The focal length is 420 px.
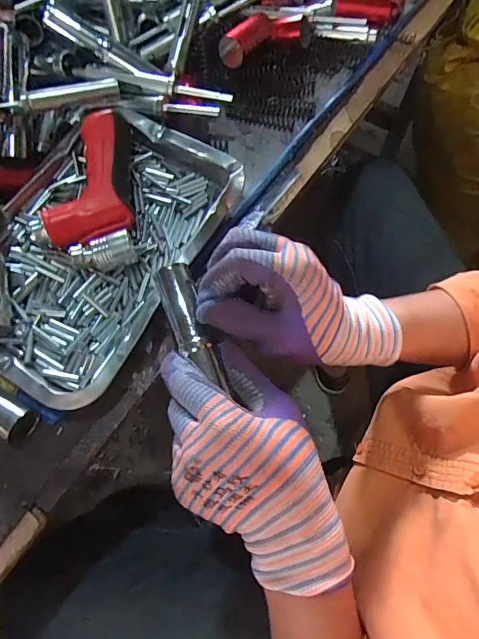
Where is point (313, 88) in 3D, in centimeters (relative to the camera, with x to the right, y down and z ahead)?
(8.3, -25.7, 46.8)

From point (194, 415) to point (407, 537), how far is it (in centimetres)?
16.8

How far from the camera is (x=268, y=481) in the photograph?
23.6cm

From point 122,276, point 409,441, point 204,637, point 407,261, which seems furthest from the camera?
point 407,261

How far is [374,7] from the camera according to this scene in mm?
463

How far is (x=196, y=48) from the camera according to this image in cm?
43.6

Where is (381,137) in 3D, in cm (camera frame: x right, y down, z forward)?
(36.6, -46.9, 108.4)

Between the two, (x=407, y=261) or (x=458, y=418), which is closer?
(x=458, y=418)

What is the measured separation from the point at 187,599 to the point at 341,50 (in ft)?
2.017

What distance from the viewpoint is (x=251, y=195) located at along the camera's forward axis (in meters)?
0.408

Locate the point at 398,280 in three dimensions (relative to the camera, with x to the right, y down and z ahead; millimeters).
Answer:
(205, -51, 542)

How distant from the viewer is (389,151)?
43.13 inches

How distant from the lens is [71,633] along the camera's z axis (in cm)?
41.1

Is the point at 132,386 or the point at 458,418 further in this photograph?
the point at 132,386

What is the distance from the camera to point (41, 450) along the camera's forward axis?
323 mm

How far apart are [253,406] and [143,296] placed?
0.506 feet

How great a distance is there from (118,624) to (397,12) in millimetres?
734

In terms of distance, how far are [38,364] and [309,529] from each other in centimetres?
23.4

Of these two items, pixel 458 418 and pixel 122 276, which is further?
pixel 122 276

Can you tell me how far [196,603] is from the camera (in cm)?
41.7

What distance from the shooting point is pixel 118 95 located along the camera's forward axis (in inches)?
16.31

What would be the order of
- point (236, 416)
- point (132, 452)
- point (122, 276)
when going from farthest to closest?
point (132, 452), point (122, 276), point (236, 416)

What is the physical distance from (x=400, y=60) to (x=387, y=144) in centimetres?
65.4
